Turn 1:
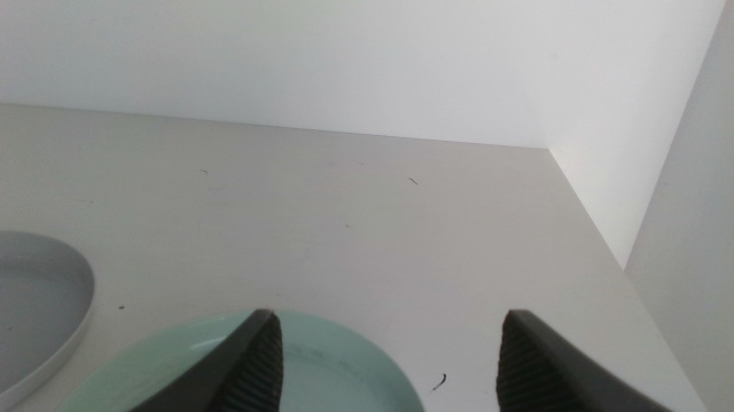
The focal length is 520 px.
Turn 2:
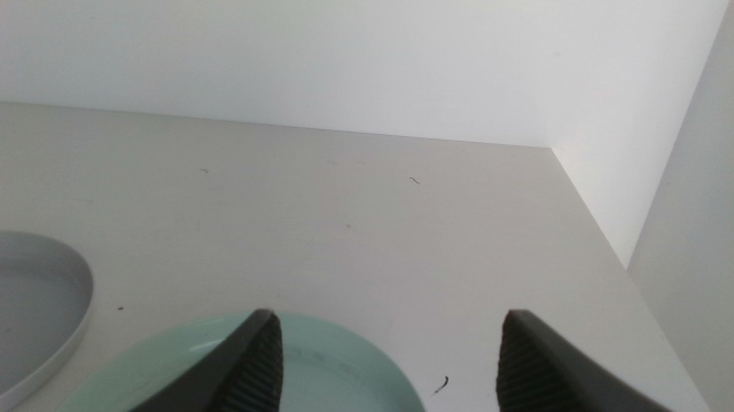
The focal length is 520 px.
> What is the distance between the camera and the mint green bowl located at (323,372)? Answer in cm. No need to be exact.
31
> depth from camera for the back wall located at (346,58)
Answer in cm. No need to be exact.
57
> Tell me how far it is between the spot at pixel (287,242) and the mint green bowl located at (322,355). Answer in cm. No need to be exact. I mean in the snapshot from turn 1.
13
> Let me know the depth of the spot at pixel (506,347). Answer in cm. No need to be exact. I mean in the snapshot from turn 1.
11
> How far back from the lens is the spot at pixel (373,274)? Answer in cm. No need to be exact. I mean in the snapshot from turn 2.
40
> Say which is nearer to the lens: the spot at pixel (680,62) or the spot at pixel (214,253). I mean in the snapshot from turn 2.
spot at pixel (214,253)
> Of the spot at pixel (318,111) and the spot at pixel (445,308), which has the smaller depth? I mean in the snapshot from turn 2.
spot at pixel (445,308)
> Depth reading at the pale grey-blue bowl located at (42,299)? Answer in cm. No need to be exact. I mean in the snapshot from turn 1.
35
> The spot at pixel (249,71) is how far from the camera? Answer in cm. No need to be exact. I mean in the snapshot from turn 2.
59
